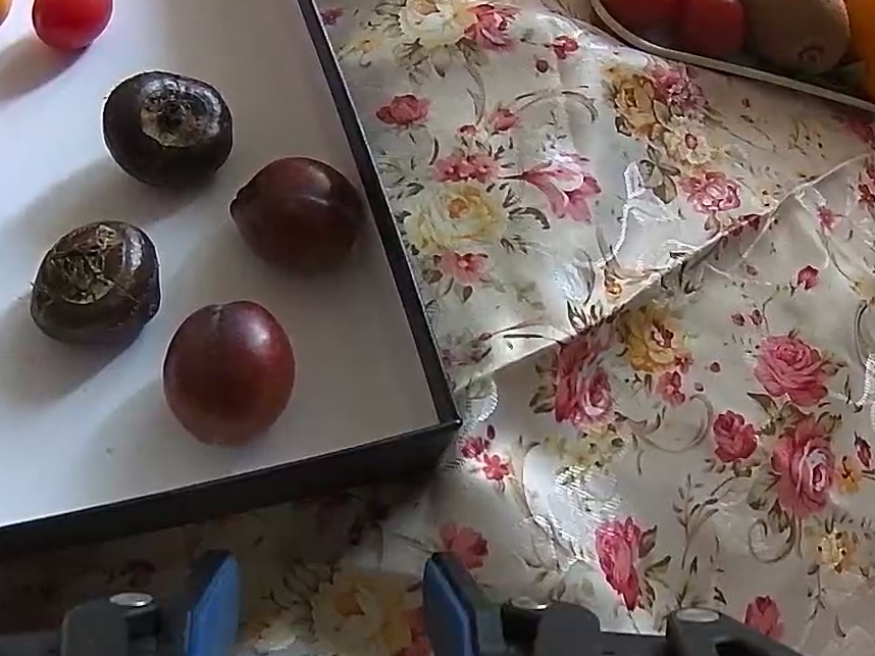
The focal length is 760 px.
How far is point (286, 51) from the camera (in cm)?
28.3
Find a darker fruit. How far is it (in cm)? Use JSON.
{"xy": [228, 360], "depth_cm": 20.2}
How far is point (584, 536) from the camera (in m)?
0.207
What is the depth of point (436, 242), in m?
0.245
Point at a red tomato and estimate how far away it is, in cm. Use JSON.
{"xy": [75, 1], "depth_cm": 26.3}
